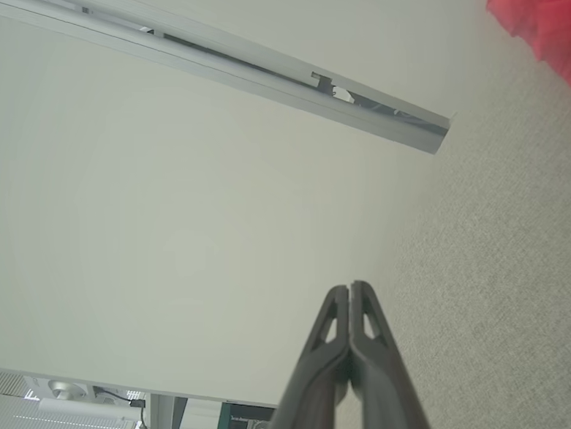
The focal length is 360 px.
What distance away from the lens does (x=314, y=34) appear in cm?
61.2

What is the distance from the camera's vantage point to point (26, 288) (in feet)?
2.99

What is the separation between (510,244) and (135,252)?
0.79 meters

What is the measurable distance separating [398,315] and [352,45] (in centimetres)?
46.4

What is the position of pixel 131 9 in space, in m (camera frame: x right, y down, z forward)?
(-0.230, -0.307, 0.627)

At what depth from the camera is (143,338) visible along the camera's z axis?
970mm

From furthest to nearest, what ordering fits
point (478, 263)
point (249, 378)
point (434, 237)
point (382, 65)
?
point (249, 378) > point (382, 65) > point (434, 237) > point (478, 263)

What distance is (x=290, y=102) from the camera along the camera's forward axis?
26.31 inches

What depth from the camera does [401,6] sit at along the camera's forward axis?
57.6cm

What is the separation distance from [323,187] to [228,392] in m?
0.72

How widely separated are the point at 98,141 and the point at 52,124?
0.08 meters

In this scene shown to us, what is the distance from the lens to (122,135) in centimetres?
72.2

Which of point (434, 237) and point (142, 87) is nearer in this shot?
point (434, 237)

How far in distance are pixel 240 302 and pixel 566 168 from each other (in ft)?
2.61

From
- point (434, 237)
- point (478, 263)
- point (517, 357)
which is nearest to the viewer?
point (517, 357)

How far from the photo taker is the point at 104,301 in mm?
917

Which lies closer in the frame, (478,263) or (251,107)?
(478,263)

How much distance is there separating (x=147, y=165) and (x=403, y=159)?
1.595 feet

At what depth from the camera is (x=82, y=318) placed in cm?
94.7

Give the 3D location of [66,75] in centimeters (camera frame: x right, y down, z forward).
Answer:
(-35.5, -22.5, 68.1)

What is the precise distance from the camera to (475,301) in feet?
0.72

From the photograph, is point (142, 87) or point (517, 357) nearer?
point (517, 357)

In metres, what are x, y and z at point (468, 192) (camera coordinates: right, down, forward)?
(0.149, -0.020, 0.281)
